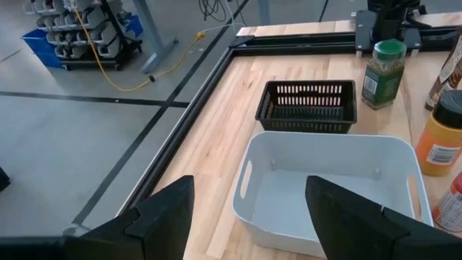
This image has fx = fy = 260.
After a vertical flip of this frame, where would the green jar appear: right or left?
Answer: Right
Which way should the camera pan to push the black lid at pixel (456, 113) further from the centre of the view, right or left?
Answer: Left
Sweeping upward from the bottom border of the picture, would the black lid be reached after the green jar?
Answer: No
